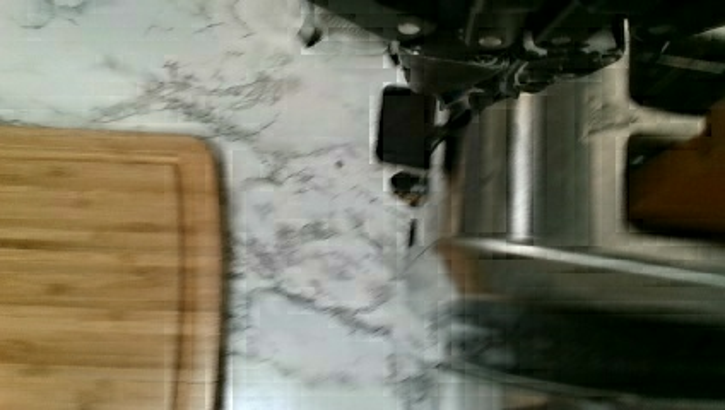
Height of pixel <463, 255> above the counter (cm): 16.3
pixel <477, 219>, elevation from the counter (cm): 17.0
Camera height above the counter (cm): 37.1
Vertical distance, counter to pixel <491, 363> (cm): 0.0
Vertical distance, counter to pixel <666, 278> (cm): 18.4
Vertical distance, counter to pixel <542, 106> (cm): 18.5
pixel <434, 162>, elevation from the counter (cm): 14.6
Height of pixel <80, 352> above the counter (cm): 1.8
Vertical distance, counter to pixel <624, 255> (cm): 18.6
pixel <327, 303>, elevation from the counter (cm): 0.0
